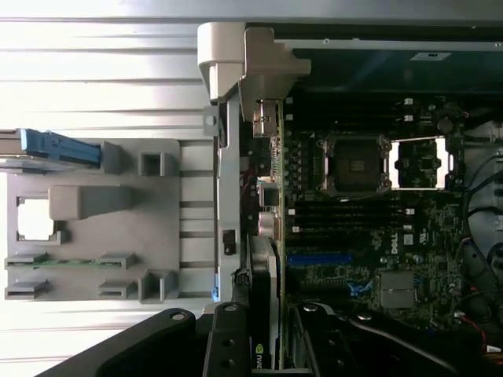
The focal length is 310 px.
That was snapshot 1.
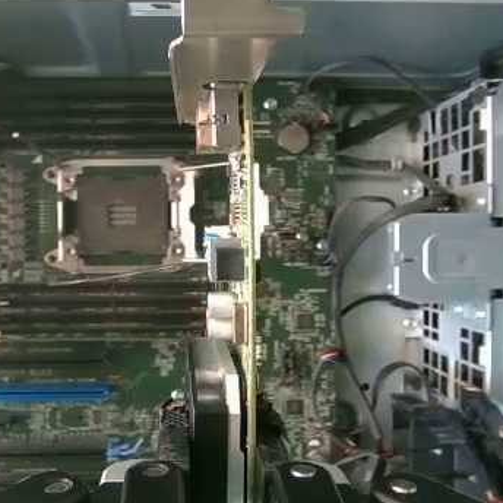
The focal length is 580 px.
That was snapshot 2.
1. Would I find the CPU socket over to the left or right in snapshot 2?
left
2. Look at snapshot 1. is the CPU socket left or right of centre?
right
